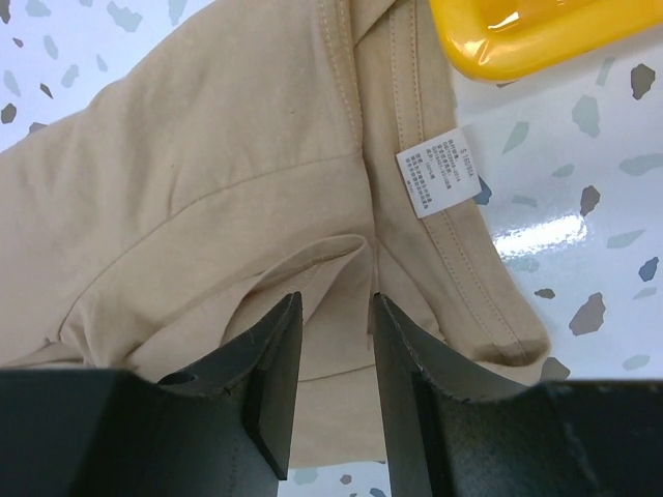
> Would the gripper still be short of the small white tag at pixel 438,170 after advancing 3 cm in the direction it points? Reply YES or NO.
YES
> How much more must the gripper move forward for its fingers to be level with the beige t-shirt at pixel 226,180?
That'd be 0.07 m.
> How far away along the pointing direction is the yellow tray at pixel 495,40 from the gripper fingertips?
0.03 m ahead.
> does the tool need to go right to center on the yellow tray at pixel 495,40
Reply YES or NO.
YES
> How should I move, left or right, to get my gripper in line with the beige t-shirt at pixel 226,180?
That's left.
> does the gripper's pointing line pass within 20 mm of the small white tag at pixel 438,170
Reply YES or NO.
NO
